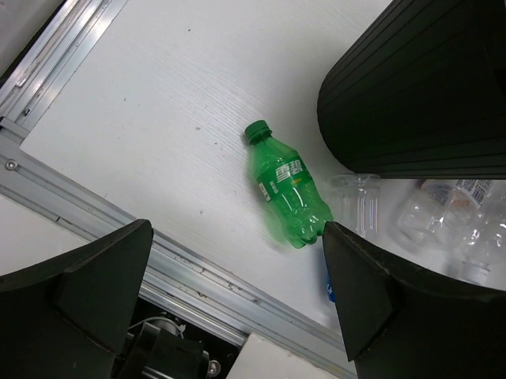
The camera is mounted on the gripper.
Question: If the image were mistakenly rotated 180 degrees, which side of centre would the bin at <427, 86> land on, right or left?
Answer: left

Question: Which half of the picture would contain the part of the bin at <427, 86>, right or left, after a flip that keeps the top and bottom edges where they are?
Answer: left

